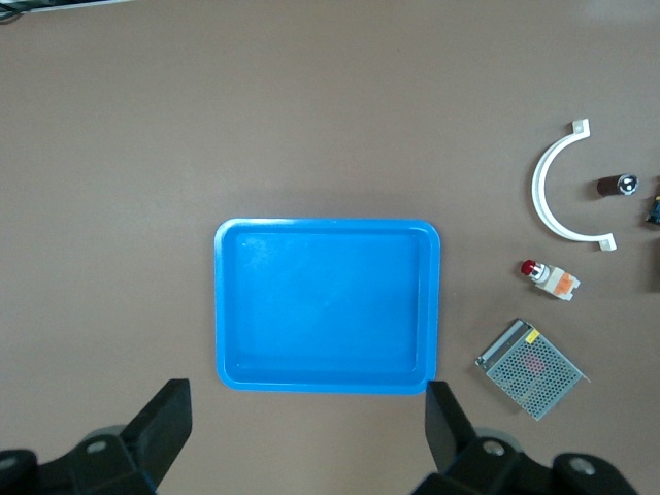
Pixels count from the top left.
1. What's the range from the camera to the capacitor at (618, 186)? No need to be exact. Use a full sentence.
The capacitor at (618, 186) has a depth from the camera of 56 cm.
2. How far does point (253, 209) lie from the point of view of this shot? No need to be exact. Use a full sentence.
The distance between the lens and point (253, 209) is 62 cm.
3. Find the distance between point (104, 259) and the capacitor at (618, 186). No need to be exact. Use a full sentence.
Measured in 3D, the distance from point (104, 259) to the capacitor at (618, 186) is 78 cm.
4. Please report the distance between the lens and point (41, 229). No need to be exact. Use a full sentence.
From the viewpoint of this photo, point (41, 229) is 63 cm away.
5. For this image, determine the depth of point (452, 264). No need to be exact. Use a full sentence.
The camera is separated from point (452, 264) by 62 cm.
